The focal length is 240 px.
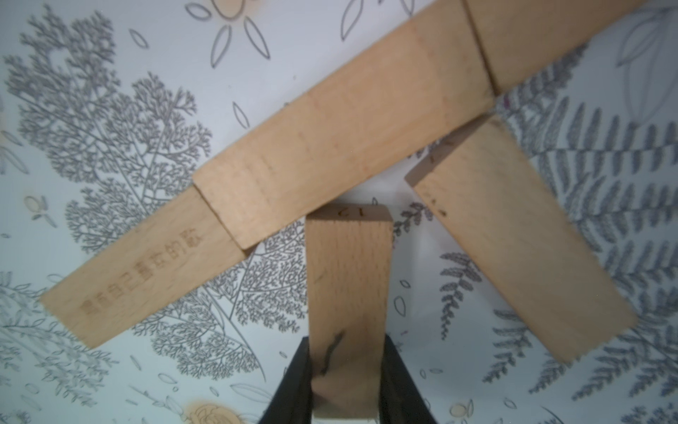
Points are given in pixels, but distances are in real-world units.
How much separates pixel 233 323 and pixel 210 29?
95mm

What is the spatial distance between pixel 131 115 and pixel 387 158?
0.263ft

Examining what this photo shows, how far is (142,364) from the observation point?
0.354 feet

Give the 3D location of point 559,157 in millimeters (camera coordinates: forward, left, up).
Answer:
(71, -65, 16)

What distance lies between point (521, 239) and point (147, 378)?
0.528 feet

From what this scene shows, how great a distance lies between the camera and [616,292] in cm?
6.7

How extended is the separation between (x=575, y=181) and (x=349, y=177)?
71mm

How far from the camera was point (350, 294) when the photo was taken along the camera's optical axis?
0.07 metres

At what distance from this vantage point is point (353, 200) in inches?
3.09

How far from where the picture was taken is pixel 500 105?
0.07m

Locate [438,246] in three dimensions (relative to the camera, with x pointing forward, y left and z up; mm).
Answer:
(82, -33, -11)

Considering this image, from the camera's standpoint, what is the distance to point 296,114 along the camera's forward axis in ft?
0.19

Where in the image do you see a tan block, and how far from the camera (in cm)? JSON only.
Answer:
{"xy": [348, 279], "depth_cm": 7.0}

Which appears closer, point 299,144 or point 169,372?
point 299,144

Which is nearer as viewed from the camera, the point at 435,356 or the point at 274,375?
the point at 274,375

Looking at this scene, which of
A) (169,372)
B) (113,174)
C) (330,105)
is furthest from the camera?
(169,372)

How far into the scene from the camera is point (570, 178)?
0.239 ft

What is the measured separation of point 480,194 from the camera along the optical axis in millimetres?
61
